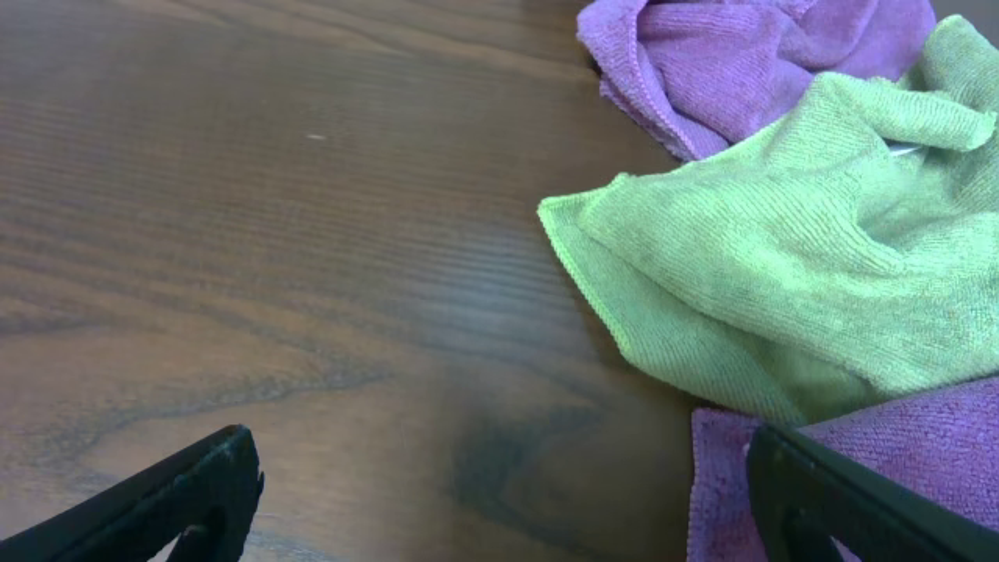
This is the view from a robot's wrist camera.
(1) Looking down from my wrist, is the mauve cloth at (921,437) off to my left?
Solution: No
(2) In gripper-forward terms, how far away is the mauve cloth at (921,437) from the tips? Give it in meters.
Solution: 0.046 m
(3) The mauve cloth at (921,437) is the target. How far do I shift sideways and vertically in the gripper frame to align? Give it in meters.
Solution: Right: 0.128 m, then down: 0.035 m
